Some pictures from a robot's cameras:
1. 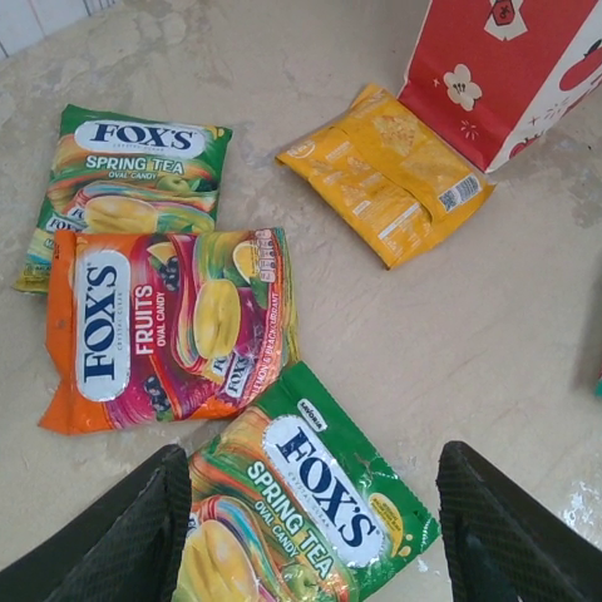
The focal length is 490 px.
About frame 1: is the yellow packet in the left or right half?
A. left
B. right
B
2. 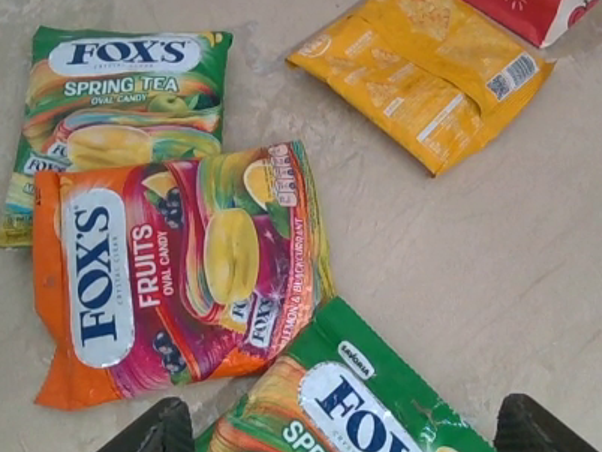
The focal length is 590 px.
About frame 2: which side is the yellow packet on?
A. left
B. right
B
